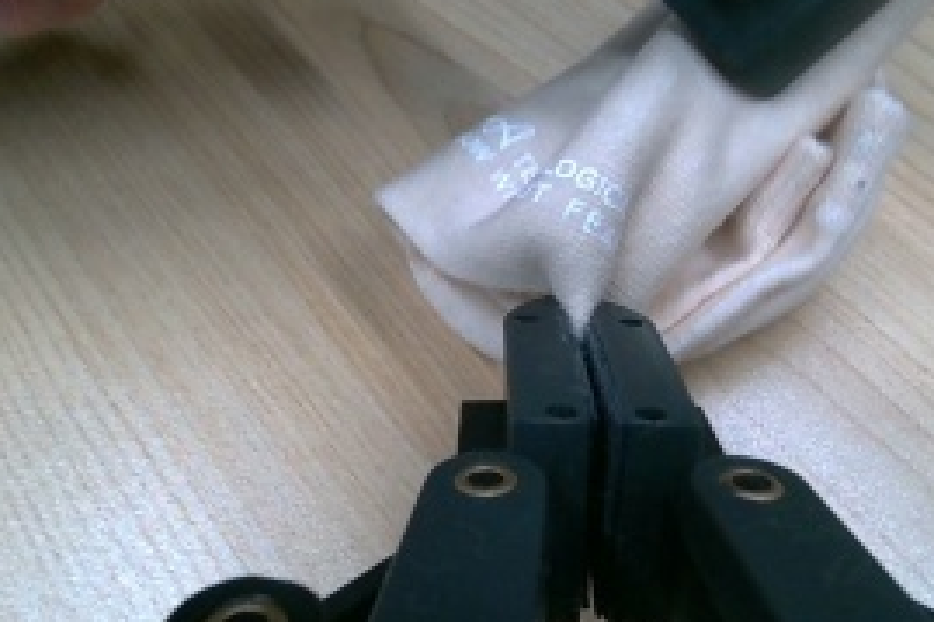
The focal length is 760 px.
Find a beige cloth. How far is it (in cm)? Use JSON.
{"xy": [661, 192], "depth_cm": 9.4}
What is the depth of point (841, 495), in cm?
10.7
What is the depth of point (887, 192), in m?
0.13
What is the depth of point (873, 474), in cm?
10.9
